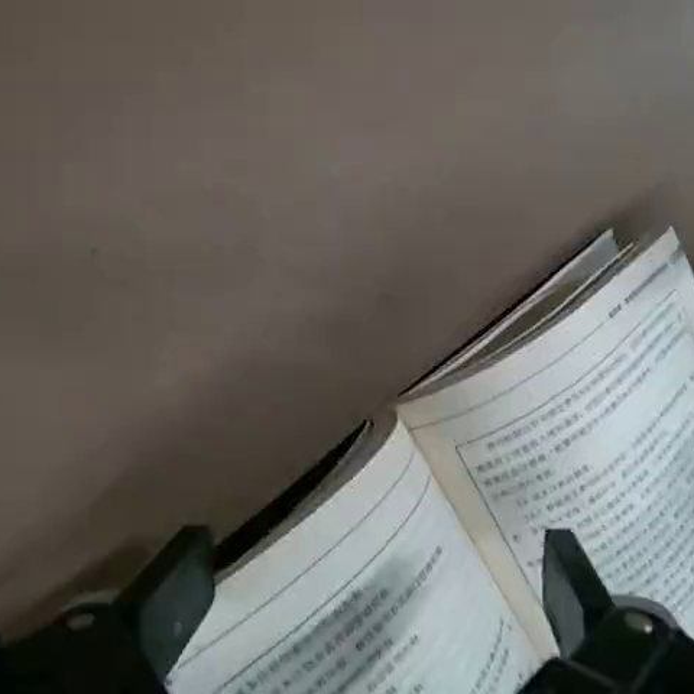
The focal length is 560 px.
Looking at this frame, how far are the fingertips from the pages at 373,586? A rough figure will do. 2 centimeters
